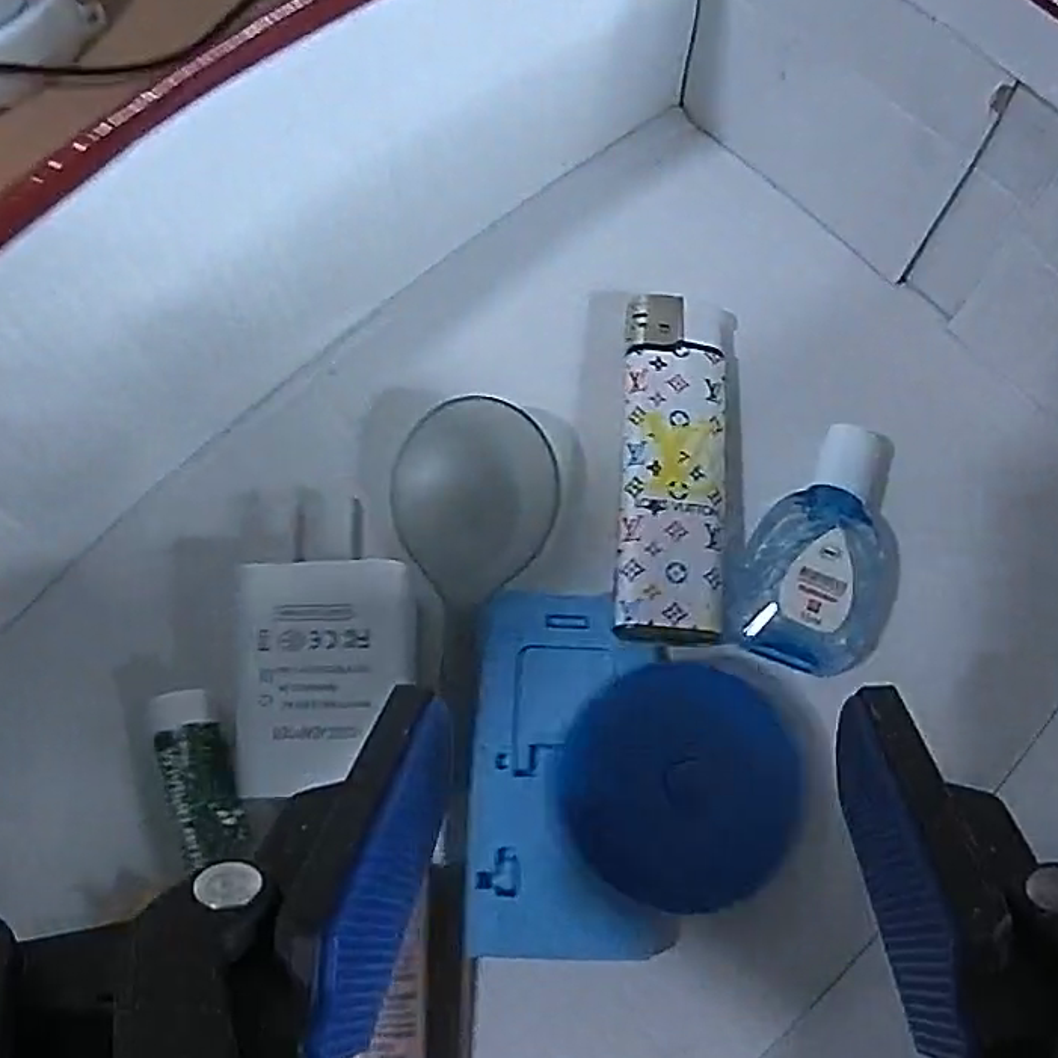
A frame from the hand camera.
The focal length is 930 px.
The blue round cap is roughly 4.9 centimeters across.
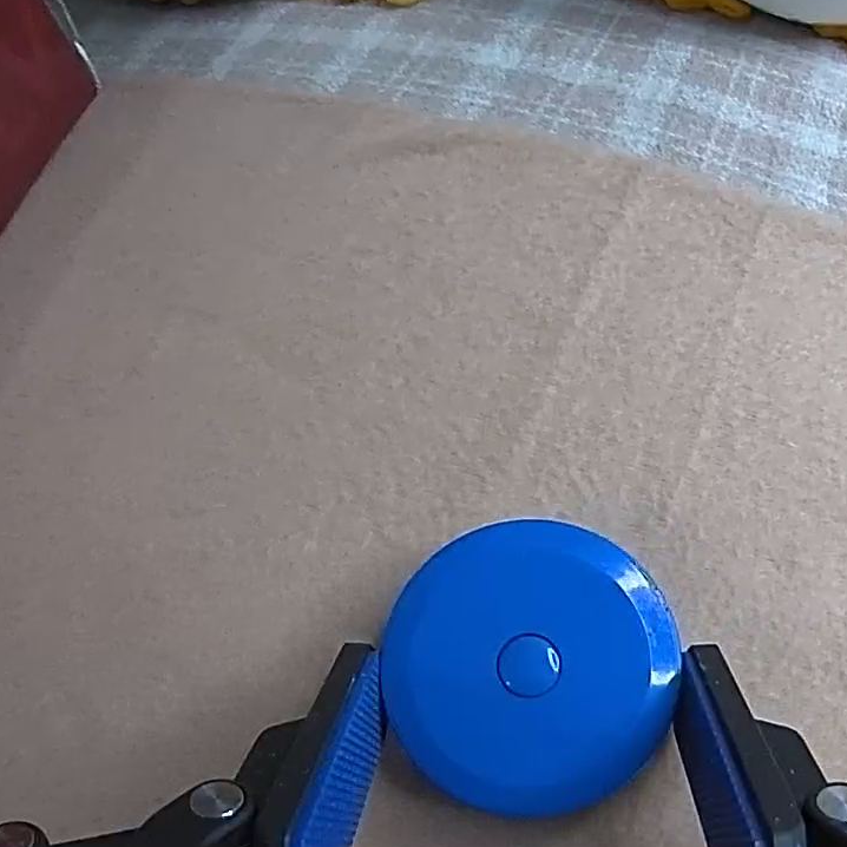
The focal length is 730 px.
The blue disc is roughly 4.9 centimeters across.
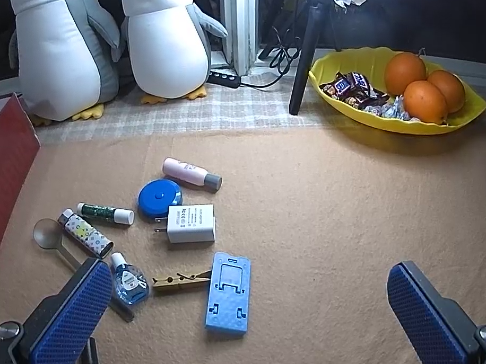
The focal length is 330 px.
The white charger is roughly 5.0 centimeters across.
